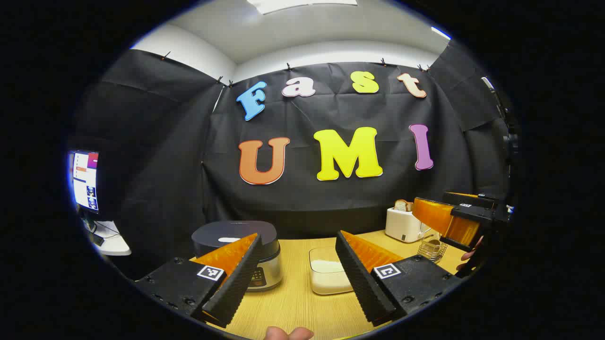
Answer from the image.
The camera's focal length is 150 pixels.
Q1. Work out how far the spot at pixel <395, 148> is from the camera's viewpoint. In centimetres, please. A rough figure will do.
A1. About 64 centimetres

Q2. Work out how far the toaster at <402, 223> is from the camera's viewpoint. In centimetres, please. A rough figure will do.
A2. About 47 centimetres

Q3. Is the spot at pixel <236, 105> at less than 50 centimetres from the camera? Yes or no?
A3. No

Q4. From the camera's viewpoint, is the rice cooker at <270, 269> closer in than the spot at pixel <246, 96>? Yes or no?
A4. Yes

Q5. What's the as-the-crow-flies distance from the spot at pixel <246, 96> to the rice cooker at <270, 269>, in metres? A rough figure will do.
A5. About 1.17 metres

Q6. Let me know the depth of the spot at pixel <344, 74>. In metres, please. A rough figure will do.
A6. About 0.78 metres

